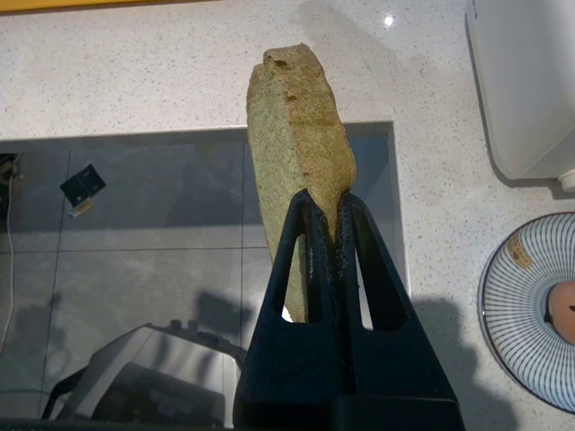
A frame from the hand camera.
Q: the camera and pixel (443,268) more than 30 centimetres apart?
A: Yes
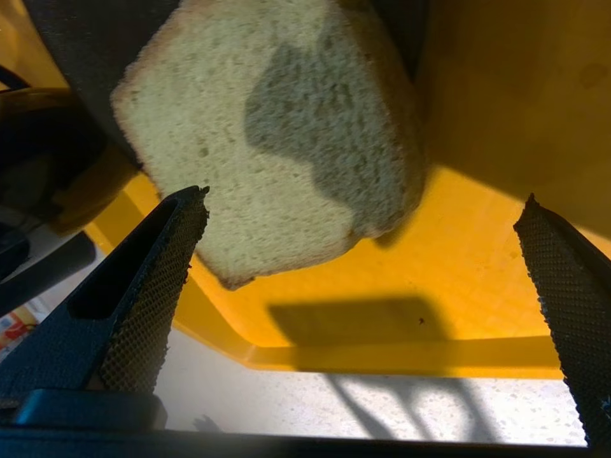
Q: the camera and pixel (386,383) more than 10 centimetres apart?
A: Yes
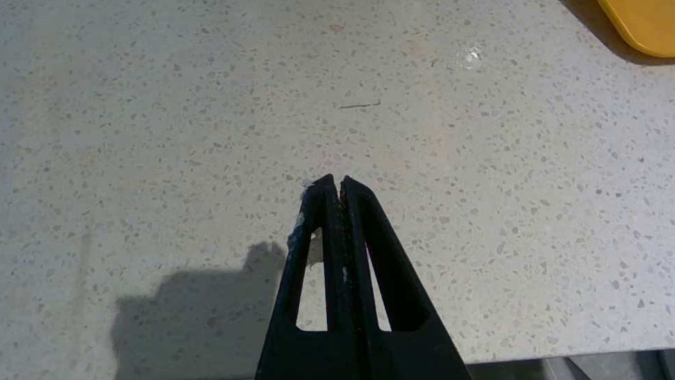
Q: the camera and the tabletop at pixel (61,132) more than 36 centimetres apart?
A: No
